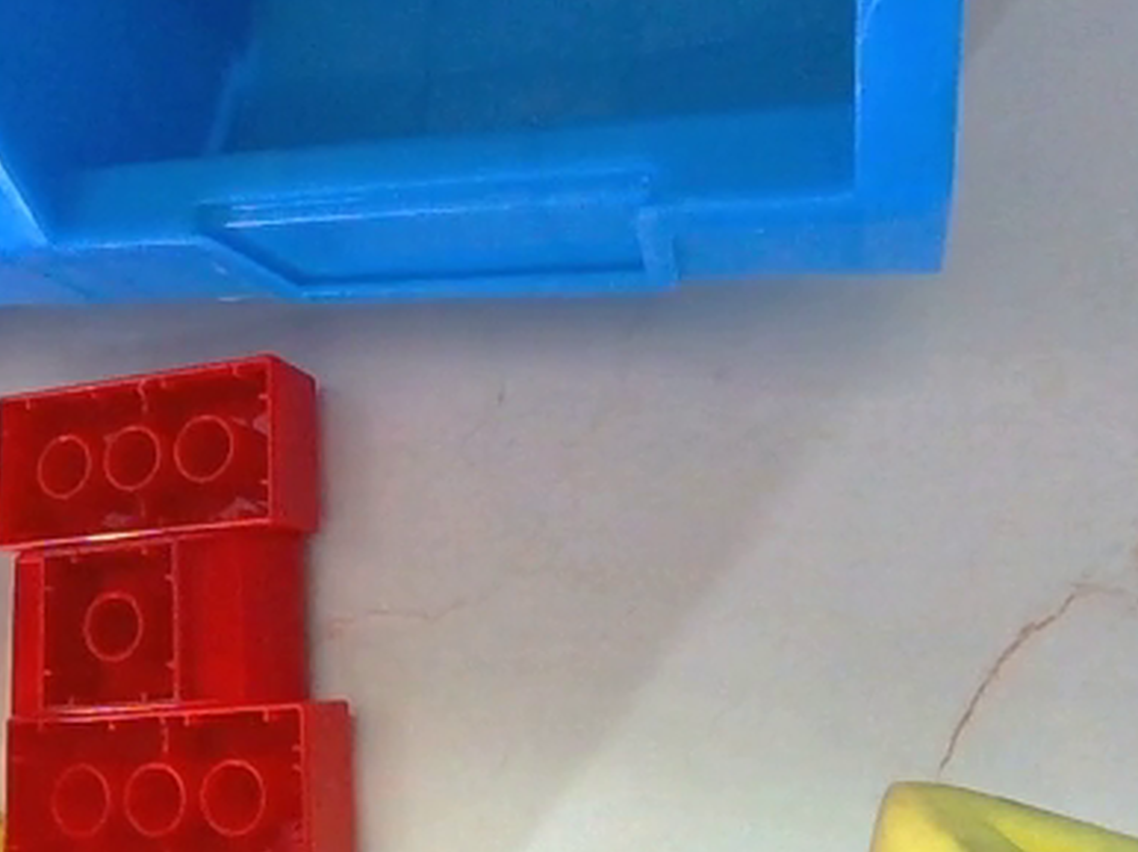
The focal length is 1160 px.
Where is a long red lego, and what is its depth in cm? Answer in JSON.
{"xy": [181, 797], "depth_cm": 20.5}
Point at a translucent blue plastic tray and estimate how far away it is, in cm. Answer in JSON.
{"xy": [313, 7], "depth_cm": 25.4}
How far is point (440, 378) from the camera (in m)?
0.228
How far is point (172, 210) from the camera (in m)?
0.190
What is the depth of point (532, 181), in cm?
16.9
